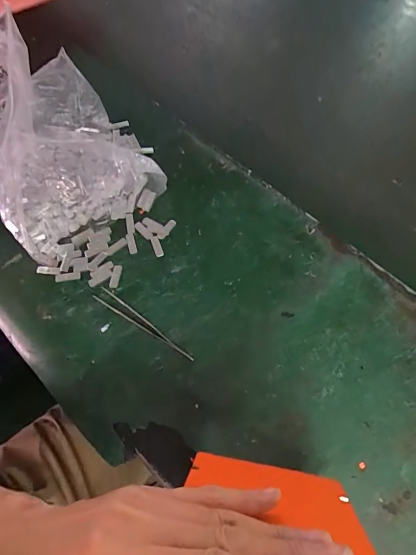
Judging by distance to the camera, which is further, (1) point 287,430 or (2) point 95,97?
(2) point 95,97

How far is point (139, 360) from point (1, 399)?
2.346ft

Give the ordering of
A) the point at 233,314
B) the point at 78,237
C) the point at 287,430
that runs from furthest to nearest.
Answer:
the point at 78,237
the point at 233,314
the point at 287,430

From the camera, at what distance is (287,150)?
3.337 feet

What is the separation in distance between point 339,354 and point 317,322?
3.5 centimetres

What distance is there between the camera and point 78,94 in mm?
412

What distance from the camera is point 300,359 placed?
339mm

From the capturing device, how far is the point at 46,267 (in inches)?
15.07

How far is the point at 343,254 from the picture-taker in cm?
37.9

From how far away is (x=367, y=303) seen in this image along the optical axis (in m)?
0.355

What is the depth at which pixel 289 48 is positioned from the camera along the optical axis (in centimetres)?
84.5

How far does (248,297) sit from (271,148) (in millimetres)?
726

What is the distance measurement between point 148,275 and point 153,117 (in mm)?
511

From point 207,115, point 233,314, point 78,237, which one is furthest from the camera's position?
point 207,115

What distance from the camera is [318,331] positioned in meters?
0.349

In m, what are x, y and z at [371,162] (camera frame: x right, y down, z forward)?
(0.459, -0.323, 1.045)

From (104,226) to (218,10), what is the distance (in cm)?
41.7

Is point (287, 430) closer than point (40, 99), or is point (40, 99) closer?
point (287, 430)

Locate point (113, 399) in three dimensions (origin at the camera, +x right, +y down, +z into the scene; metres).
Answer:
(-0.084, 0.108, 0.330)

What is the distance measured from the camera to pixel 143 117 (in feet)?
2.478

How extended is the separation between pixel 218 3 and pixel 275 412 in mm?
593

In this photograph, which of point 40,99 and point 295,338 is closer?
point 295,338

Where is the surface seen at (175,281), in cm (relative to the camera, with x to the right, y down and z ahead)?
(-3.3, 0.4, 37.7)
